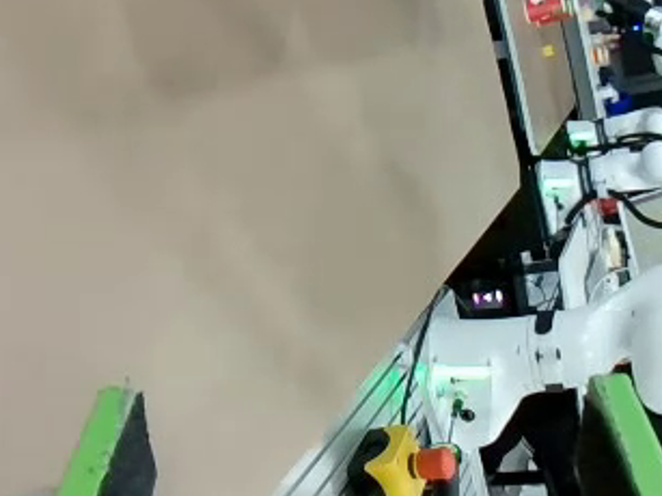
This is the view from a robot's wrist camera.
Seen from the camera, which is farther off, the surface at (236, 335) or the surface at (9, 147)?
The surface at (236, 335).
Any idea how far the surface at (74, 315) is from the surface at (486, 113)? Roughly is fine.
80 centimetres.
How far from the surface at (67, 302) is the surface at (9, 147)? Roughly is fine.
7 centimetres.
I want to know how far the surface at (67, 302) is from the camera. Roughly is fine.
31 centimetres.
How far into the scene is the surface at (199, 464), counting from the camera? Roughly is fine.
38 centimetres.
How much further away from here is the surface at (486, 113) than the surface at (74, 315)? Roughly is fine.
71 centimetres.
